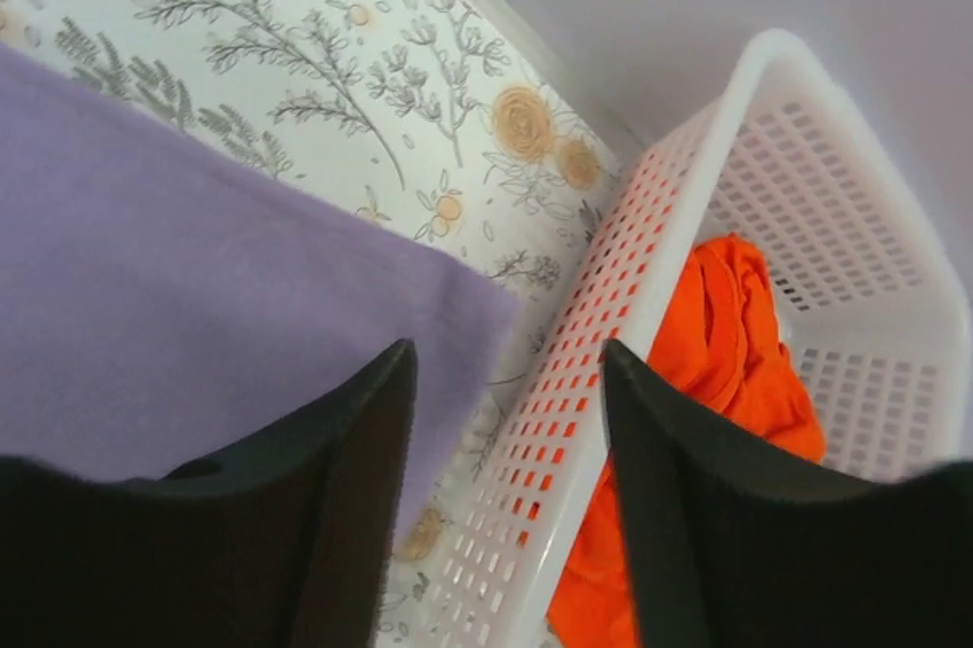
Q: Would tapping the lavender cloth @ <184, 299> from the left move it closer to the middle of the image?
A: yes
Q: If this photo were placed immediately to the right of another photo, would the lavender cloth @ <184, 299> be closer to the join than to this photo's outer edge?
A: yes
